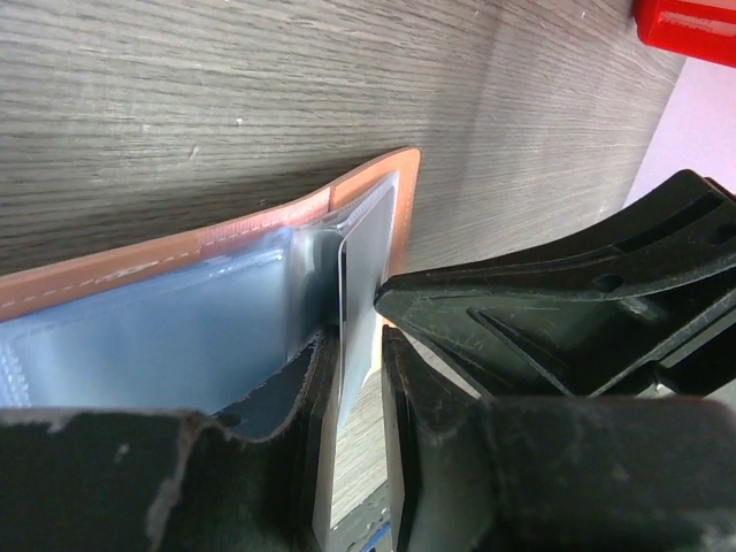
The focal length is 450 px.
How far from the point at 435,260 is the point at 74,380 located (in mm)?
163

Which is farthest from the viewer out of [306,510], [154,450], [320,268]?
[320,268]

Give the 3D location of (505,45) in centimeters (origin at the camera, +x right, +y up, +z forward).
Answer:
(5.8, 9.9, 19.0)

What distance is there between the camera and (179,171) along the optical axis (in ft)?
0.337

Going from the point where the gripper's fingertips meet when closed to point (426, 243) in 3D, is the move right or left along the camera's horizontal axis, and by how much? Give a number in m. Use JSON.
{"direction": "right", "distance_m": 0.029}

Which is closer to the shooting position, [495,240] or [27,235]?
[27,235]

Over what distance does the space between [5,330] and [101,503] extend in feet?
0.228

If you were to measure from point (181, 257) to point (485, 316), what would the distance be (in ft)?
0.345

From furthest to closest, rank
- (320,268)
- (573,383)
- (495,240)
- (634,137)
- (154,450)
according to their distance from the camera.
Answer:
(634,137)
(495,240)
(573,383)
(320,268)
(154,450)

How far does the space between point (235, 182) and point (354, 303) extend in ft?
0.180

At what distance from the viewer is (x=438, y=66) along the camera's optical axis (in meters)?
0.160

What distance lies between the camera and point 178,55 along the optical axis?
0.303 ft

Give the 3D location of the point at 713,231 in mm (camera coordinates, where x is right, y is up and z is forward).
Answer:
(102, 14, 132)

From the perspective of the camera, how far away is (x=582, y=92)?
285 millimetres

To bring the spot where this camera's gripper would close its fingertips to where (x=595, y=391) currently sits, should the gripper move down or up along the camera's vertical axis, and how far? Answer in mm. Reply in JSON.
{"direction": "down", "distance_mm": 20}

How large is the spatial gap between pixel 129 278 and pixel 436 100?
124 mm

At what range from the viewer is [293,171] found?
0.129 metres

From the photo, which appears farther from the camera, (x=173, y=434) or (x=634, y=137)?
(x=634, y=137)

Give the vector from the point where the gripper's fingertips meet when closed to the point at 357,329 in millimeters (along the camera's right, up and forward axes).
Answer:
(-1, 1, 7)

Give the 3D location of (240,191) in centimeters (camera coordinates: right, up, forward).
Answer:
(-3.4, 2.3, 11.8)

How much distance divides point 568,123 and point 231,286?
25.9 cm

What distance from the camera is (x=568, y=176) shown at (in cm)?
33.6

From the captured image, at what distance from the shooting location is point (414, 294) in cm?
16.4

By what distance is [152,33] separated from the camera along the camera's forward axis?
87 mm

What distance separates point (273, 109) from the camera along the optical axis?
0.115 metres

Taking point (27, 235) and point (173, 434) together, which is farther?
point (27, 235)

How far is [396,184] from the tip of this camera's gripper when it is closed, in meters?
0.056
